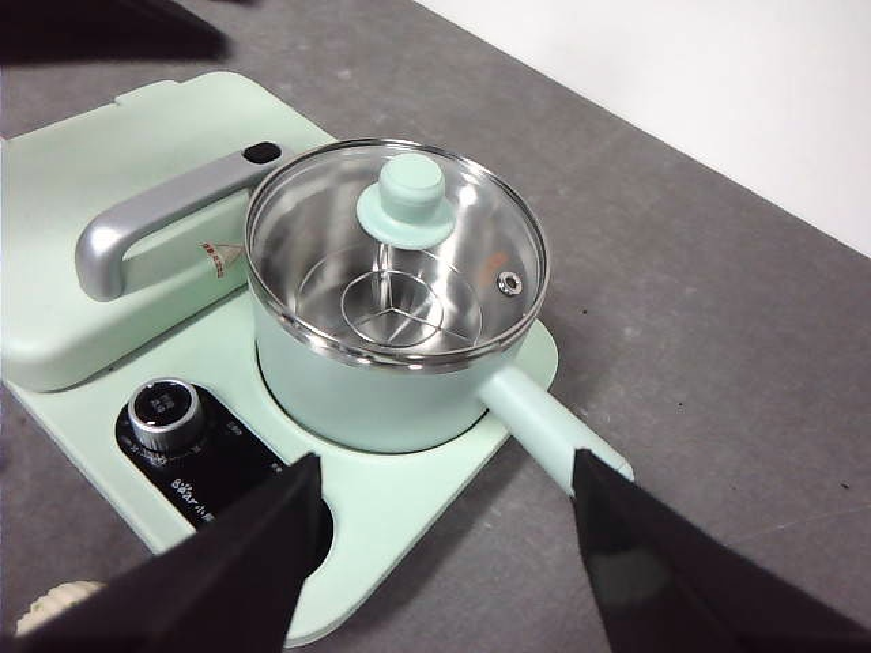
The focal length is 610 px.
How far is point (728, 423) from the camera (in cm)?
46.4
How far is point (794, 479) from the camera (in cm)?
44.4
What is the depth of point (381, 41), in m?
0.719
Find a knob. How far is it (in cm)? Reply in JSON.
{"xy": [165, 411], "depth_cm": 30.9}
